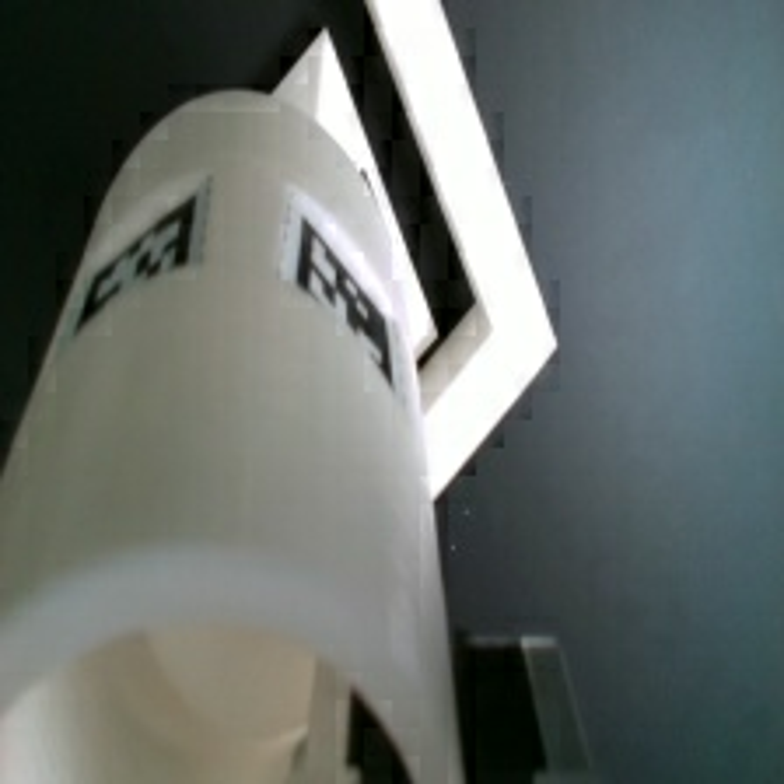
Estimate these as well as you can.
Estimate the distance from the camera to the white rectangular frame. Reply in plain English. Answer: The camera is 0.225 m from the white rectangular frame.
